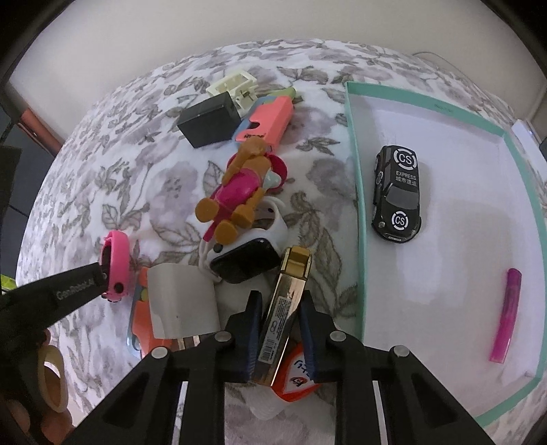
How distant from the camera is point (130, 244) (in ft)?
0.540

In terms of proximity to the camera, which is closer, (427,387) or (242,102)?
(427,387)

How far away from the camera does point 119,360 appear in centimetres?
12.9

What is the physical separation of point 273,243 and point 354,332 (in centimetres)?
7.5

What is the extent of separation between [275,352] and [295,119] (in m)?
0.194

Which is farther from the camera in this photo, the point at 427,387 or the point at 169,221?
the point at 169,221

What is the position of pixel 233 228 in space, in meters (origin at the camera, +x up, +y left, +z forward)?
(0.006, 0.021, 0.101)

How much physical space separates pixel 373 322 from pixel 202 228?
13.9cm

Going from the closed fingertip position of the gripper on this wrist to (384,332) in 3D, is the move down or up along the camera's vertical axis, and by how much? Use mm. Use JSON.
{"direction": "down", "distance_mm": 21}

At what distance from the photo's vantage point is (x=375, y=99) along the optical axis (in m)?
0.159

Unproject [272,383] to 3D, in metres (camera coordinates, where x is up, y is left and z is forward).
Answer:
(-0.075, 0.002, 0.093)

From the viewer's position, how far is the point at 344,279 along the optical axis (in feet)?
0.423

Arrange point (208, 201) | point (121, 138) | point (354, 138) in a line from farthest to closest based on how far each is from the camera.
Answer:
1. point (121, 138)
2. point (354, 138)
3. point (208, 201)

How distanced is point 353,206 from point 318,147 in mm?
62

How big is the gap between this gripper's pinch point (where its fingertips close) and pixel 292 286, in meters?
0.026

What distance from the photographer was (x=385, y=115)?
0.539ft

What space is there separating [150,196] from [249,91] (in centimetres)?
15.2

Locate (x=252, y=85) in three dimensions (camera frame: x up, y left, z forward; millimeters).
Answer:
(173, 28, 186)

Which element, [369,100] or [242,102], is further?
[242,102]

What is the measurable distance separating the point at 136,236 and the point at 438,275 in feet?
0.830

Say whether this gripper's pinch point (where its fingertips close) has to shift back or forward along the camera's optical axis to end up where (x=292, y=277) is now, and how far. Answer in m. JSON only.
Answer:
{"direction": "back", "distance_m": 0.019}

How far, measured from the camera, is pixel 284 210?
0.150 metres

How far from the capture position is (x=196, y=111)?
0.154m

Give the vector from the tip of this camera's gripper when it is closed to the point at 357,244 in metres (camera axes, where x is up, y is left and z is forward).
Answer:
(0.035, -0.053, 0.006)

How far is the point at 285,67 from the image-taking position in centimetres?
22.1

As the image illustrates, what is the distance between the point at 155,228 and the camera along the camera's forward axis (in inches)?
6.49

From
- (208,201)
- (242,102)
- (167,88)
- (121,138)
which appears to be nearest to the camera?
(208,201)
